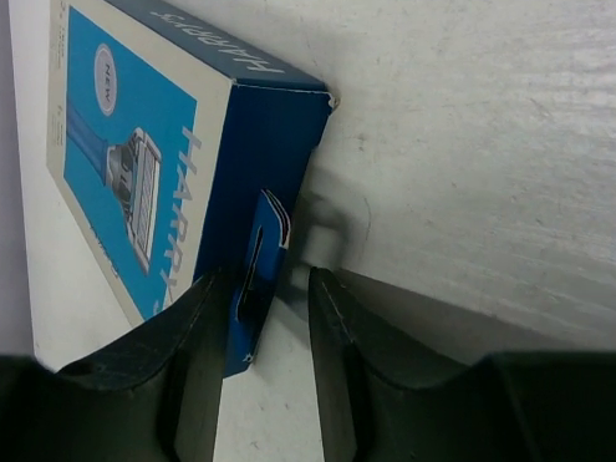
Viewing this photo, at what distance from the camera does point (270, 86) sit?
12.7 cm

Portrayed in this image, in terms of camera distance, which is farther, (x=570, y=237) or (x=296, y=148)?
(x=296, y=148)

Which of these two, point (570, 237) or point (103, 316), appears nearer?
point (570, 237)

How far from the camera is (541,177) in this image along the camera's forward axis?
99 mm

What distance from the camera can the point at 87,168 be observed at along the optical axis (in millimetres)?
221

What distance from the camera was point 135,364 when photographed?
0.246 ft

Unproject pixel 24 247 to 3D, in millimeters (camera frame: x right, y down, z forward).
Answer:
(-369, 22, 609)

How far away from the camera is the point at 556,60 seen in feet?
0.309

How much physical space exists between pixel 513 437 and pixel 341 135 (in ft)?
0.377

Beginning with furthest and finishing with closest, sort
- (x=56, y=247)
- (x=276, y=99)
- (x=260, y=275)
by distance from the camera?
(x=56, y=247)
(x=260, y=275)
(x=276, y=99)

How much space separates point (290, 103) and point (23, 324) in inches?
25.43

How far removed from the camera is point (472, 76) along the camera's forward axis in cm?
10.7

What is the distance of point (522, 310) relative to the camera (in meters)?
0.106

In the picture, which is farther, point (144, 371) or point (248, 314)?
point (248, 314)

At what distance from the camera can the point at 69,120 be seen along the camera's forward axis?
236 millimetres

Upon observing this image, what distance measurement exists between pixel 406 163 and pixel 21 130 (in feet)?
1.756

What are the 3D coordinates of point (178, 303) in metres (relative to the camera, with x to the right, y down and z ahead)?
(-0.029, 0.016, 0.109)

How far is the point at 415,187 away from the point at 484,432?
0.304 ft

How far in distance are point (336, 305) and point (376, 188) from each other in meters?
0.038

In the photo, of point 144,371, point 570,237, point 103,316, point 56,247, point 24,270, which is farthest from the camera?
point 24,270

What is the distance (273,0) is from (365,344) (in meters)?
0.118

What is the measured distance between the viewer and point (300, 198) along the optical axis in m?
0.157

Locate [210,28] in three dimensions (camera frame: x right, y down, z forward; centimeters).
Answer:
(-3.7, -7.7, 18.0)
